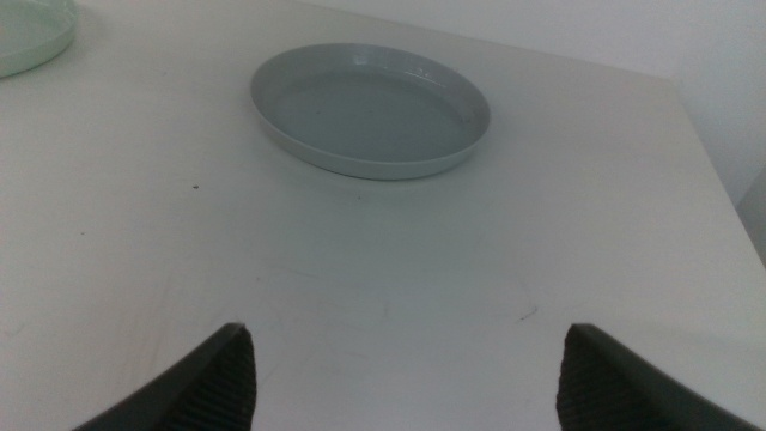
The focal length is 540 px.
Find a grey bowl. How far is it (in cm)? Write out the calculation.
Position in the image: (374, 113)
Endpoints: (251, 92), (485, 131)
Apparent span = √((485 - 251)² + (131 - 92)²) = 237 px
Real span ≈ 17.9 cm
Depth = focal length · real span / apparent span = 540 · 17.9 / 237 = 40.8 cm
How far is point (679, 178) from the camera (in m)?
0.419
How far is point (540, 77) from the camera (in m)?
0.538
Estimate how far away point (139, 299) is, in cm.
26.3
